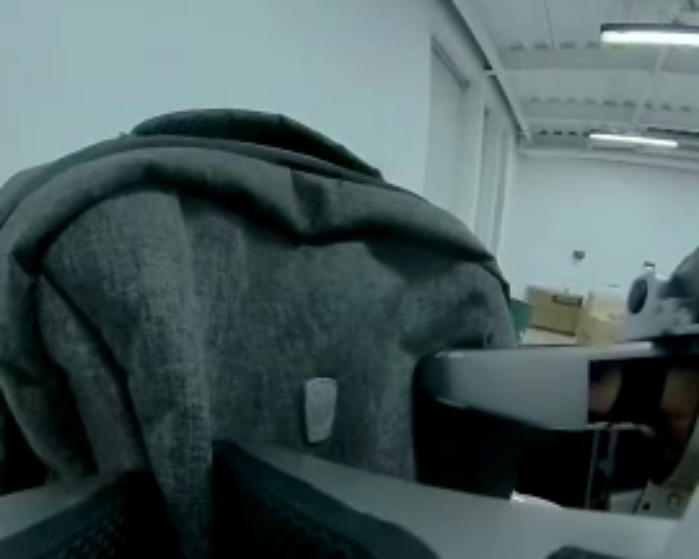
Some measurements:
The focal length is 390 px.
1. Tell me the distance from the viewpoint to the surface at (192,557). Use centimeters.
8.8 cm
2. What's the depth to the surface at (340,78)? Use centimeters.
162.9 cm
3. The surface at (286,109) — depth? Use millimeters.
1346 mm
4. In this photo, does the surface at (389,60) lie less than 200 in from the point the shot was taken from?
yes
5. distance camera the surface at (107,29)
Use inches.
28.0 in
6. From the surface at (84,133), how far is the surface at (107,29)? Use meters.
0.280 m
